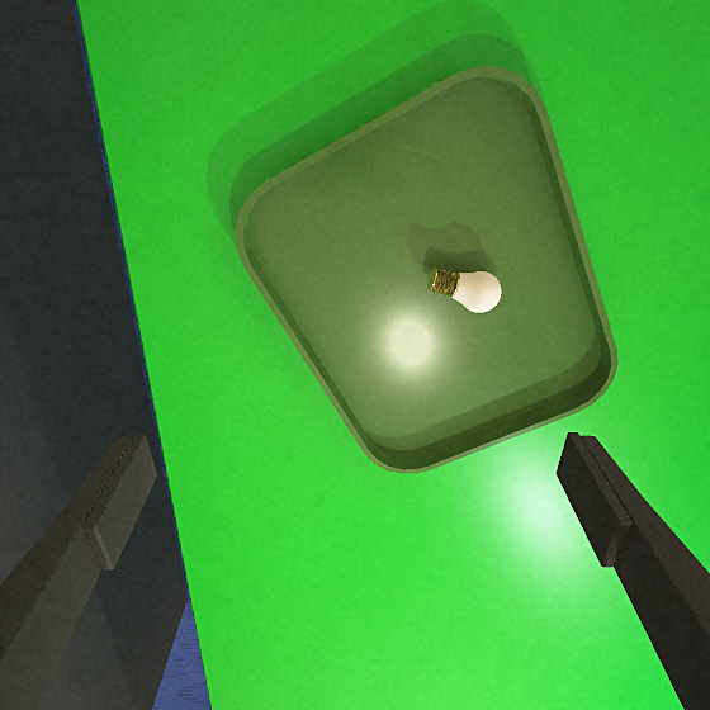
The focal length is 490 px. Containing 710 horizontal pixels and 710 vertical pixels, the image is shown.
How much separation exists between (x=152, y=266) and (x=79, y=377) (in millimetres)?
597

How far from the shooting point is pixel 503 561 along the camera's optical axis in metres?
0.48

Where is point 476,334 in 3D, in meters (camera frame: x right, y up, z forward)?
(0.089, 0.015, 0.361)

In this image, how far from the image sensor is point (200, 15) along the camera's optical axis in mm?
270

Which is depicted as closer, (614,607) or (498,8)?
(498,8)

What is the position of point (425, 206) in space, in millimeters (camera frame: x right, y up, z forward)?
(46, 97, 317)

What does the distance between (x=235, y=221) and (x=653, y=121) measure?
0.27 meters

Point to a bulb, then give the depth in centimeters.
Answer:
[467,288], 31.9 centimeters

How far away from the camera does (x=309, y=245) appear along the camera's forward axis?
1.076 feet

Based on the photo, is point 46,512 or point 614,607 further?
point 46,512

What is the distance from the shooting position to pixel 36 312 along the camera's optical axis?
706 millimetres

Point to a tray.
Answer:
(383,250)

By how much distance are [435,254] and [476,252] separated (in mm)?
28

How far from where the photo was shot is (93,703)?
2.968ft

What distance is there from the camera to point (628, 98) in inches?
11.47

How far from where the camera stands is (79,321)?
82.2cm

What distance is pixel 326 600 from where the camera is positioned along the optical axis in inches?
19.96

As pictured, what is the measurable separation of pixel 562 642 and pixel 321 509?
333 millimetres

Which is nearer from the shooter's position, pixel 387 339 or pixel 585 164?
pixel 585 164
